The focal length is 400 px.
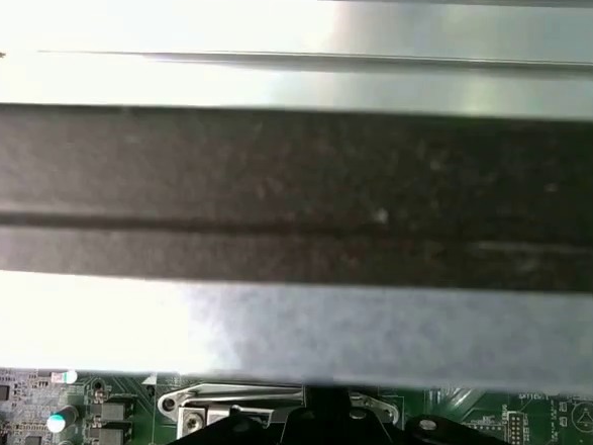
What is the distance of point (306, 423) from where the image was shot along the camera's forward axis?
4.20 inches

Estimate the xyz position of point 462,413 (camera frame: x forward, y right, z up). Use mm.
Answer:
(168, 71, -82)

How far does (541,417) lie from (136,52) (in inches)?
10.30

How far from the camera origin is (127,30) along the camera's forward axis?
0.701ft

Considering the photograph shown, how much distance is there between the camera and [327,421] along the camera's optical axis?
10.9cm

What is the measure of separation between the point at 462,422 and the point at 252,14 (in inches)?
8.69

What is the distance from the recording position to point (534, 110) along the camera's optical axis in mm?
205

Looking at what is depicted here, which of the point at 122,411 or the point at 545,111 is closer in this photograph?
the point at 122,411

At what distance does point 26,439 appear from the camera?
0.559 feet

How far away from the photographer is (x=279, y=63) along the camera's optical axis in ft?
0.690

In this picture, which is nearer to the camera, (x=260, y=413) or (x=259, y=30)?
(x=260, y=413)

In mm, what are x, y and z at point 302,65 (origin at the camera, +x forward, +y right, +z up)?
(210, 3, 82)

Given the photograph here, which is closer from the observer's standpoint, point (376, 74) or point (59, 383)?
point (59, 383)

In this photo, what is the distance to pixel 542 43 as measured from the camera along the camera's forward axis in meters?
0.202

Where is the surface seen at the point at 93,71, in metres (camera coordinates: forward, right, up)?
(0.217, -0.110, 0.081)

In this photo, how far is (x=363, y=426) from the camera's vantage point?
0.106m

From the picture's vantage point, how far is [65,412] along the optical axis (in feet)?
0.547

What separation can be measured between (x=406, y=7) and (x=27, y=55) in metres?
0.204

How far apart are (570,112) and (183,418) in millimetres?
237

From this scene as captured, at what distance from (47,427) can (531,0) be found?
1.011 feet
